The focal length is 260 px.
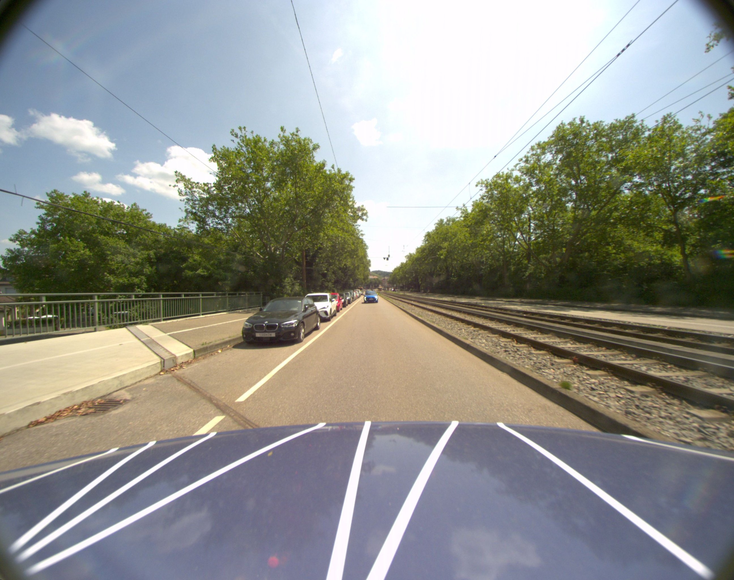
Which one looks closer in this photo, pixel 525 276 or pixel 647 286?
pixel 647 286

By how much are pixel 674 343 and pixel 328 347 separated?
30.5ft

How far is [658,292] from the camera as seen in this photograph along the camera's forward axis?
18.8 metres

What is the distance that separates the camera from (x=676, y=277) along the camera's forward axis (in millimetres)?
18021

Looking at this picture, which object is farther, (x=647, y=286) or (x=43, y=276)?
(x=43, y=276)

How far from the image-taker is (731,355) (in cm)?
562

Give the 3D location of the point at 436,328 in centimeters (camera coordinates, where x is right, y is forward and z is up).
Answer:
(256, 971, -136)

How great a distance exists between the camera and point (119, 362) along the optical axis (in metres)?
5.51

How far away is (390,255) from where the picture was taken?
35508 millimetres

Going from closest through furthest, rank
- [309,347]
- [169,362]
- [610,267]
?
[169,362]
[309,347]
[610,267]

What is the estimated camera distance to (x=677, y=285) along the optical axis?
17575 mm

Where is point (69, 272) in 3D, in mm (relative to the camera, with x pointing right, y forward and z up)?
(-36143, 31138, 2522)

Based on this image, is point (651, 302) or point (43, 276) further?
point (43, 276)

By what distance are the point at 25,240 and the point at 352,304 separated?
4515 cm

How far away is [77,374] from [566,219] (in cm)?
4239

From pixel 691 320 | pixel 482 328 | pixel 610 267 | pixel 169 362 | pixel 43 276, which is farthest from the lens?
pixel 43 276

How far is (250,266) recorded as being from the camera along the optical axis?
24438mm

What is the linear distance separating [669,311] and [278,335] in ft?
70.6

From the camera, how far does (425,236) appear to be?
6977 centimetres

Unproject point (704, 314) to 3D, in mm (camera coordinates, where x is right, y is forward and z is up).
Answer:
(17146, 13143, -1115)

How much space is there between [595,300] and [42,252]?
63.5m

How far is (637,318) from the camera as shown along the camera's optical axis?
1288 cm

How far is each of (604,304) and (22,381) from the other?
2939 cm
